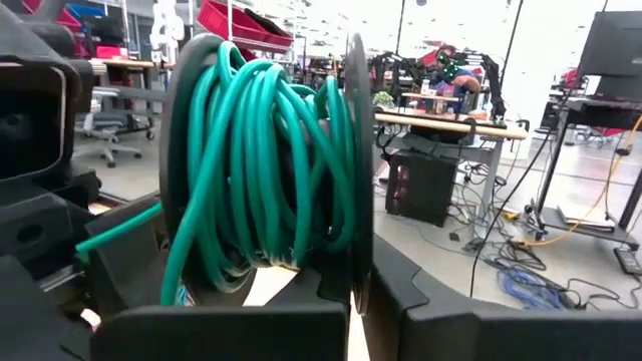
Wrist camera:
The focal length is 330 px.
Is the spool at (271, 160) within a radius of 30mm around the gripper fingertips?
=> nope
